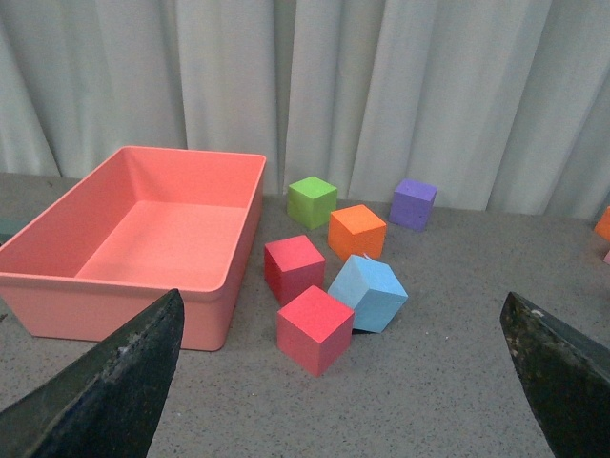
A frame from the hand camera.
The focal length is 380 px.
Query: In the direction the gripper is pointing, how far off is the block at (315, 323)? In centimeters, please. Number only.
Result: 21.2
